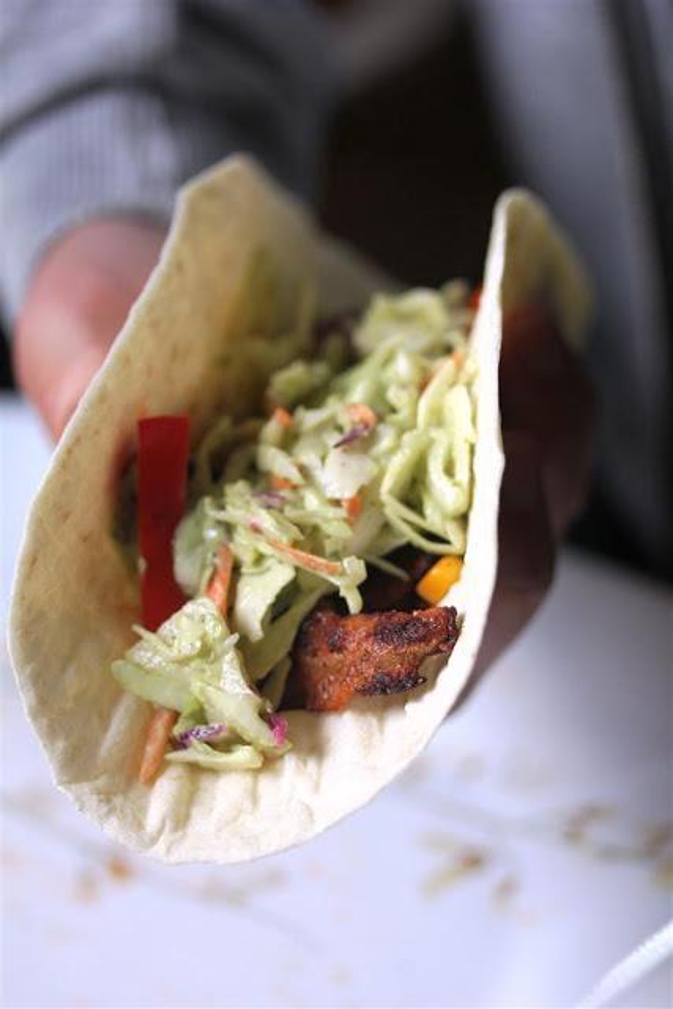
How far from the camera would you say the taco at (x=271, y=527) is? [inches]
13.3 in
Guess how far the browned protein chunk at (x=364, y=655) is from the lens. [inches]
12.9 in
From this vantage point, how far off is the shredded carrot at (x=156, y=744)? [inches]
13.3 in
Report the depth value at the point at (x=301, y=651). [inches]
13.5 in
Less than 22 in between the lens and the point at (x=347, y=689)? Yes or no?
yes
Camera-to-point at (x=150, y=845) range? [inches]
13.0 in
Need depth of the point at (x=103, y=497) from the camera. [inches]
13.7 in
